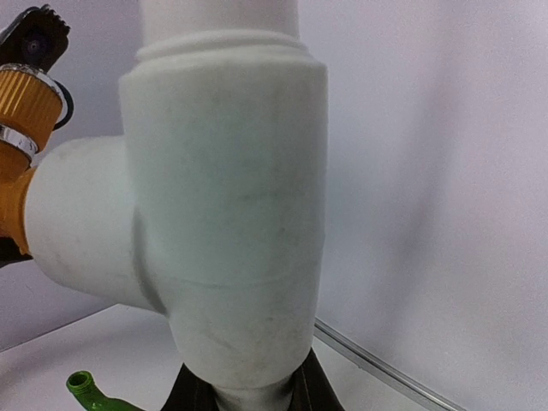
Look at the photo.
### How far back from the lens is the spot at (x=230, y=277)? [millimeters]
That's 55 mm.

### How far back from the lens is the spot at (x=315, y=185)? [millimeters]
That's 58 mm.

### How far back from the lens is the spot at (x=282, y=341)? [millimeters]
That's 64 mm.

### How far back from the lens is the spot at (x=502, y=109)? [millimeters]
That's 246 mm.

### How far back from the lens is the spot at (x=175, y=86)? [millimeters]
That's 43 mm.

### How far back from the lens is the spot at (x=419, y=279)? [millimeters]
That's 393 mm.

